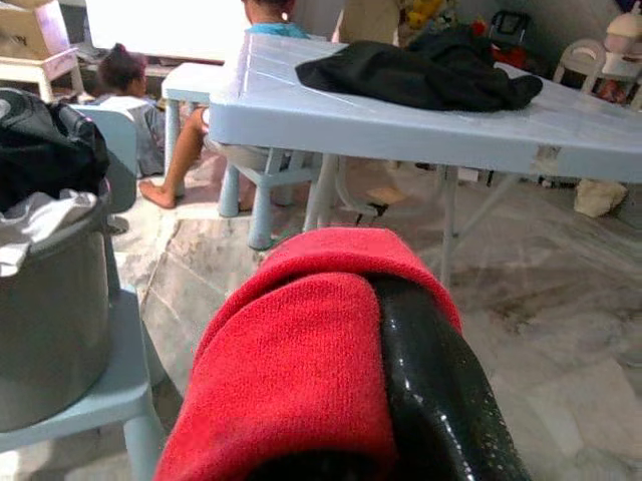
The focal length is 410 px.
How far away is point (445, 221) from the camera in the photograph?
3.275 ft

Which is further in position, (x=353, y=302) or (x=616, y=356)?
(x=616, y=356)

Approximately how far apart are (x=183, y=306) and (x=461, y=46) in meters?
0.96

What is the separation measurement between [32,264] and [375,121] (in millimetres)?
381

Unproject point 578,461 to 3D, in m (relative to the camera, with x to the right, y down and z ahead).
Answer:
(0.574, 0.507, 0.909)

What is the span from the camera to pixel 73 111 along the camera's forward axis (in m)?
0.48

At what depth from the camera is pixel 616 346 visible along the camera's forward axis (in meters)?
1.25

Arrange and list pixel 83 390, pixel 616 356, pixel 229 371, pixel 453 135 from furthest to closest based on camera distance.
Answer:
pixel 616 356
pixel 83 390
pixel 453 135
pixel 229 371

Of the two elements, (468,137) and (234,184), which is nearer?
(468,137)

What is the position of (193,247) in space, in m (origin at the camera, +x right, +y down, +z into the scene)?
(-0.441, 0.042, 1.405)

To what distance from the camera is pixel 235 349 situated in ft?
0.21

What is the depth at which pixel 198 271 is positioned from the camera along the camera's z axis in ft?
4.26

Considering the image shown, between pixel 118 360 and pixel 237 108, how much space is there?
474 mm

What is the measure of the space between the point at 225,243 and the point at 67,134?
3.252 ft

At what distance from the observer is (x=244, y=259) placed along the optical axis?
54.36 inches

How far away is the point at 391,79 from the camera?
49.4cm

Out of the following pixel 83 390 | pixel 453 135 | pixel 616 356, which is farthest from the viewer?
pixel 616 356

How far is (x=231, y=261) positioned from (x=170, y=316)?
298mm

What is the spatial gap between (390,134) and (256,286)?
0.38m

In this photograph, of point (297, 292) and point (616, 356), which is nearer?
point (297, 292)

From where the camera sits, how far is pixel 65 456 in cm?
79.6

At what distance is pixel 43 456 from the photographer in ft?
2.58

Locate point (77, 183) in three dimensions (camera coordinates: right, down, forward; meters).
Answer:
(-0.293, -0.061, 0.489)
